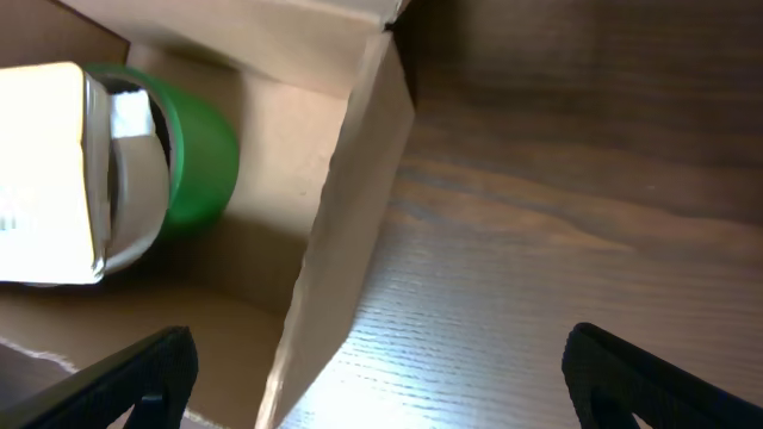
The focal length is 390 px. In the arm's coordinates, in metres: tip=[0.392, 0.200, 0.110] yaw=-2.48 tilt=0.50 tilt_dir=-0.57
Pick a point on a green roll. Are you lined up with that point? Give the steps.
Green roll: at (199, 141)
Going straight down, the gripper lands at: (417, 285)
Gap right in the image ≈ -0.102 m
Gap up in the image ≈ 0.073 m
Image right, in the arm's axes = (cos(yaw), sin(yaw)) = (cos(-2.48), sin(-2.48)) = (-0.789, -0.614)
Image up, in the arm's axes = (-sin(yaw), cos(yaw)) = (0.614, -0.789)
Move = gap right · image right + gap up · image up = -0.102 · (-0.789, -0.614) + 0.073 · (0.614, -0.789) = (0.125, 0.005) m
New position = tip + move = (0.392, 0.200) + (0.125, 0.005) = (0.517, 0.205) m
Length of the move = √(0.125² + 0.005²) = 0.125 m
Lined up (within 0.02 m)? 0.125 ≥ 0.02, so no
